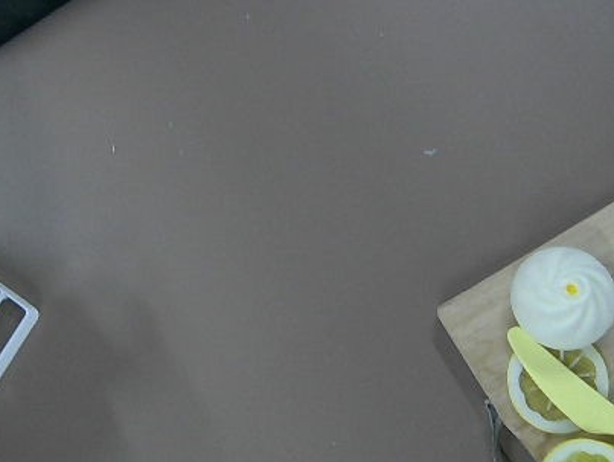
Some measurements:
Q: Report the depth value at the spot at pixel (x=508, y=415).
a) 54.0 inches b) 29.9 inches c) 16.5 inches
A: c
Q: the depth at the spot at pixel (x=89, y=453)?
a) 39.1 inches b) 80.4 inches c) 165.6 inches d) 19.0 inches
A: d
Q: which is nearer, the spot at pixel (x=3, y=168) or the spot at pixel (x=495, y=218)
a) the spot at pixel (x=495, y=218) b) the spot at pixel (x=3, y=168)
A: a
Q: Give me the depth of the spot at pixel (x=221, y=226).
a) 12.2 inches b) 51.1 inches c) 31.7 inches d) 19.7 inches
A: d
